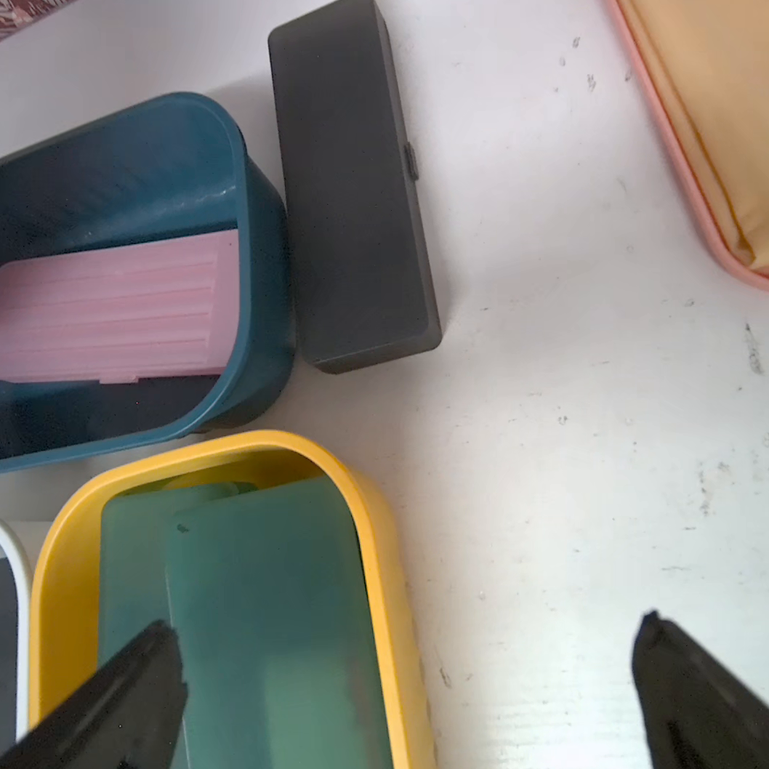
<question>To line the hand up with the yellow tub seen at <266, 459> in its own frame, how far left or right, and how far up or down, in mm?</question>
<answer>left: 61 millimetres, then down: 40 millimetres</answer>
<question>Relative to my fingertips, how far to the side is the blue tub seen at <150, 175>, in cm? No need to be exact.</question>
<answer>left: 16 centimetres</answer>
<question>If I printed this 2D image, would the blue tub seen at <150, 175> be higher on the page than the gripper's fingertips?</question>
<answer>yes</answer>
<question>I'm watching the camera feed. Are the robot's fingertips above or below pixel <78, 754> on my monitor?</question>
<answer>above</answer>
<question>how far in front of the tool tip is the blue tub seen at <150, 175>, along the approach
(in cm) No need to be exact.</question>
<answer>25 centimetres</answer>
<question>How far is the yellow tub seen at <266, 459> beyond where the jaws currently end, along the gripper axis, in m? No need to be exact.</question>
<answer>0.11 metres</answer>
